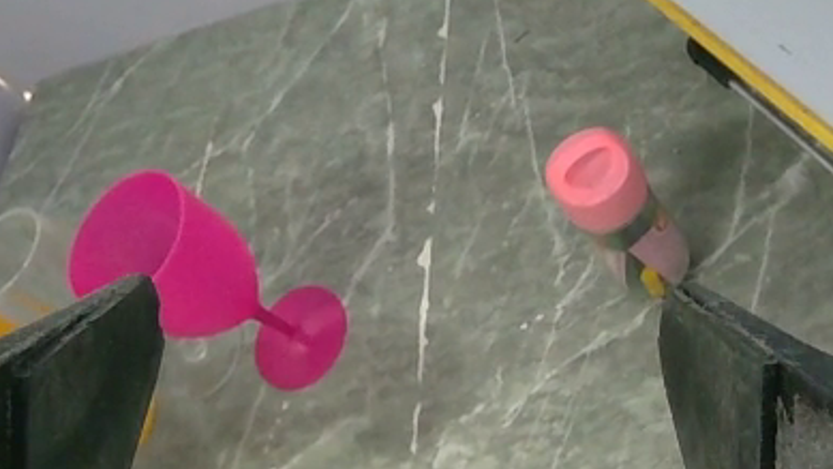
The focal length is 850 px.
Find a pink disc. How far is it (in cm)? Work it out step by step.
Position in the image: (290, 362)
Edges: (276, 388), (325, 290)
Apparent size = √((325 - 276)² + (388 - 290)²) = 110 px
True size ≈ 7.3 cm
Distance from the camera = focal length × true size / apparent size = 850 × 7.3 / 110 = 56.4 cm
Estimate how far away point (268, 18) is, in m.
0.766
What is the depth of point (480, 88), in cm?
61.0
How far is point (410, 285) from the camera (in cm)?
55.7
